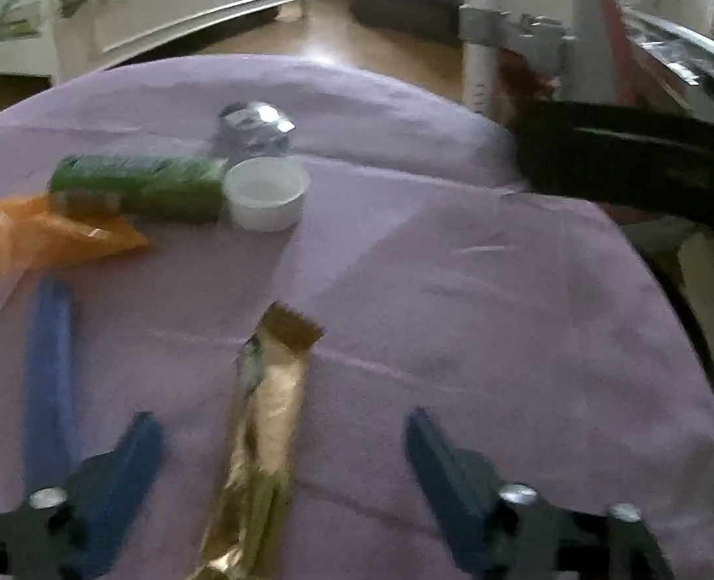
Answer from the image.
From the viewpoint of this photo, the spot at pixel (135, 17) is 1.15 m away.
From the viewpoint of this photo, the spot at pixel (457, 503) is 0.08 m away.
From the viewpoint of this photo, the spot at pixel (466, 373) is 0.14 m away.
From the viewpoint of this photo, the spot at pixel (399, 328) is 0.15 m away.
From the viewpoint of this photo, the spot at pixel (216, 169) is 0.16 m away.
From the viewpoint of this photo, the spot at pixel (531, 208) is 0.22 m away.
